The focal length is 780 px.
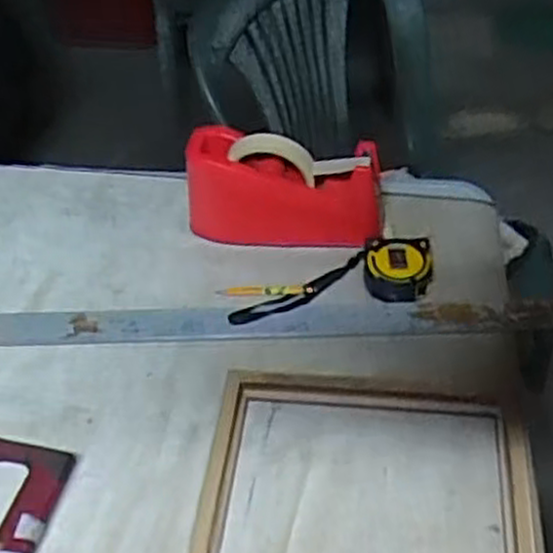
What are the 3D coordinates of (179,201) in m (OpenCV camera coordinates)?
(-0.108, -0.084, 0.881)

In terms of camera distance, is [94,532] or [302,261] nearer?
[94,532]

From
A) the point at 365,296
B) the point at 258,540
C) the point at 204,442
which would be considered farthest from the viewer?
the point at 365,296

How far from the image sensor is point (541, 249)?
131.2cm

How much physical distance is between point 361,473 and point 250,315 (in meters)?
0.194

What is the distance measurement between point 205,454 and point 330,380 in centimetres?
13.0

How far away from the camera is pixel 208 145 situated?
0.795 metres

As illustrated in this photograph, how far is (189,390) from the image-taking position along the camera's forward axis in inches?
28.39

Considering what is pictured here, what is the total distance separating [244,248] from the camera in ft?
2.757

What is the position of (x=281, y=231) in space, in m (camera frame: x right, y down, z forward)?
(0.006, -0.048, 0.837)

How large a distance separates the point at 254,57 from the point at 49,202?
42.3 cm

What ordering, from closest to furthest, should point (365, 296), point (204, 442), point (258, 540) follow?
point (258, 540)
point (204, 442)
point (365, 296)

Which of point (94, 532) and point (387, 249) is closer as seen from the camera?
point (94, 532)

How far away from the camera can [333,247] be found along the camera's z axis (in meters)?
0.827

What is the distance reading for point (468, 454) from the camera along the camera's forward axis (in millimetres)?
652

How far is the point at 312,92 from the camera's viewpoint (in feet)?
4.495

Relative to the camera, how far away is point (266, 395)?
701mm

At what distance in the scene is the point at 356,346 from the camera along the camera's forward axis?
74.5cm

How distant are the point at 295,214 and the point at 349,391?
0.214 metres

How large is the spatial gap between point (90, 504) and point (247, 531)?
13.2cm

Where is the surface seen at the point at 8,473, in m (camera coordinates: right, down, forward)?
(-0.226, 0.167, 0.665)

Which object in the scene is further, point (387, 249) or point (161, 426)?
point (387, 249)

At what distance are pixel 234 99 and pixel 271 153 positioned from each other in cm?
49.5
